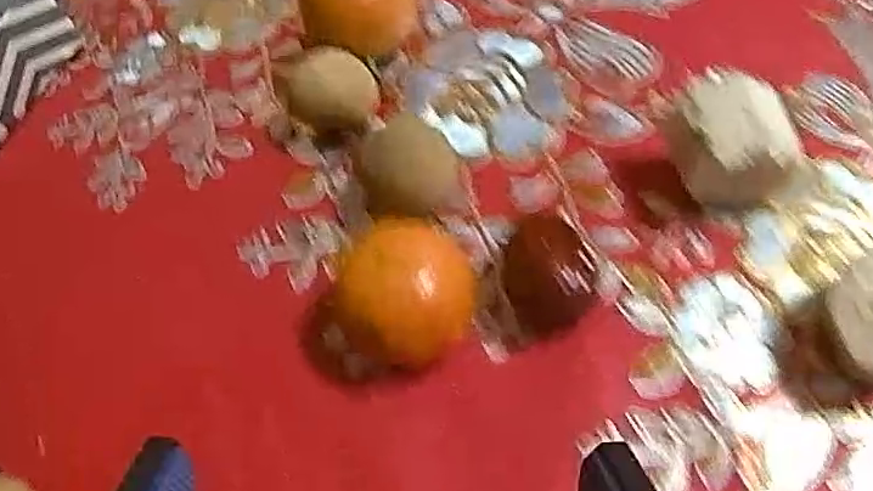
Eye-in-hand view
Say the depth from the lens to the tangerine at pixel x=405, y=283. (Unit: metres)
0.158 meters.
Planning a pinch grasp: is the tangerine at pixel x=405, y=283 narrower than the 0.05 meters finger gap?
Yes.
